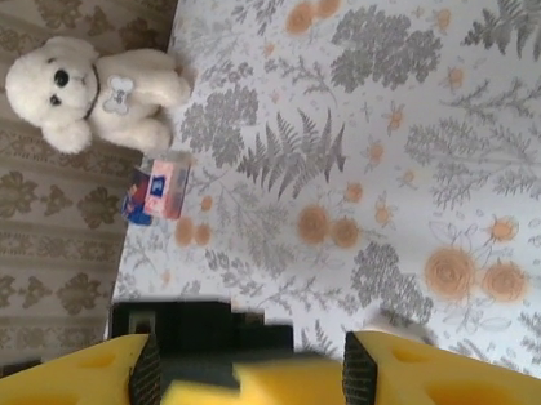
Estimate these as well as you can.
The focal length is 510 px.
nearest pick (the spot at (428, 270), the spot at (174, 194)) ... the spot at (428, 270)
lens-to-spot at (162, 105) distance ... 70.6 cm
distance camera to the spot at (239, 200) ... 59.6 cm
